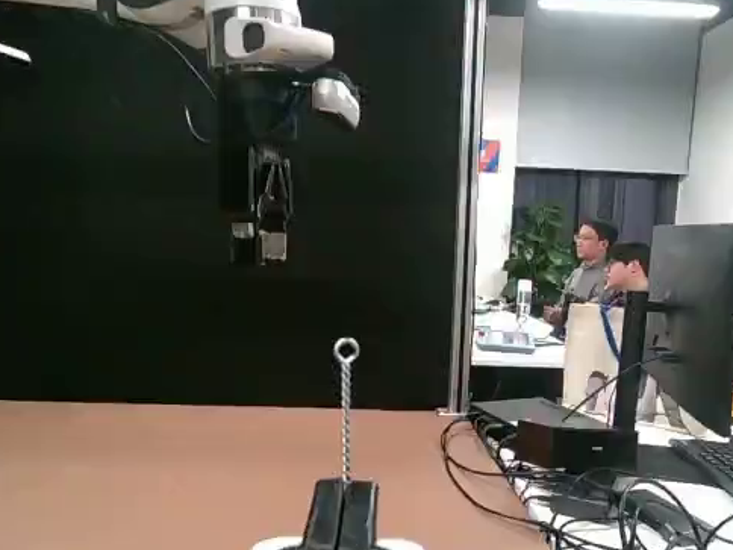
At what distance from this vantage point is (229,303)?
1.333m

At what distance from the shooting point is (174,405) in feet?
4.397

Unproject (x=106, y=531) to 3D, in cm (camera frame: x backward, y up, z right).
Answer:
(-77.3, -34.3, -34.7)

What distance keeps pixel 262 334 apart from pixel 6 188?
640 millimetres

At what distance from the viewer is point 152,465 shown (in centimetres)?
99.7

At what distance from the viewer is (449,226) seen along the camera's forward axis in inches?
51.67

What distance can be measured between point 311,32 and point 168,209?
0.926m

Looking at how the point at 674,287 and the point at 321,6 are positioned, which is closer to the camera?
the point at 674,287

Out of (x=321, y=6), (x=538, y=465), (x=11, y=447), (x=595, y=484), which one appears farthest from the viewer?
(x=321, y=6)

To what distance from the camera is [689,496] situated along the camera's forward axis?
939 mm

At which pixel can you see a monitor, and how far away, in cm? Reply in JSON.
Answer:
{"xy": [692, 326], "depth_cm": 97.1}

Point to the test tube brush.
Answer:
(346, 409)

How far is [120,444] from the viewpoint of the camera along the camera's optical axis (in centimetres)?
109.0

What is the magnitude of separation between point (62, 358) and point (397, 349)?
0.764 meters

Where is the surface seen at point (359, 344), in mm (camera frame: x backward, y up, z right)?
(-1343, -161, -15)

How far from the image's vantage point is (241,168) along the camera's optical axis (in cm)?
51.4

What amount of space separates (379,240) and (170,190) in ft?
1.552

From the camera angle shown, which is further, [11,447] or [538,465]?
[11,447]

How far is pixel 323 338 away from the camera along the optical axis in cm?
134.0
